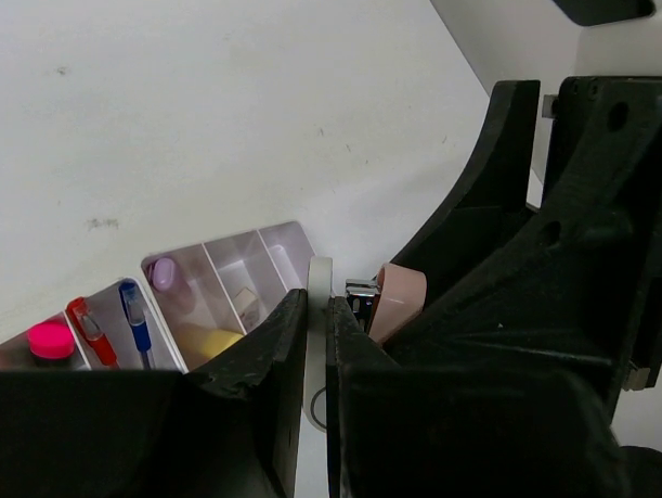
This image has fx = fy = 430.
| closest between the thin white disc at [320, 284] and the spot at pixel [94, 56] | The thin white disc at [320, 284] |
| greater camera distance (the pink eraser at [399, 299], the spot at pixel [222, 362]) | The pink eraser at [399, 299] |
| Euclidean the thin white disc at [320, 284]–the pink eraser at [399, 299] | 0.03 m |
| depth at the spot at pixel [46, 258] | 0.38 m |
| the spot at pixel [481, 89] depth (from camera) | 0.63 m |
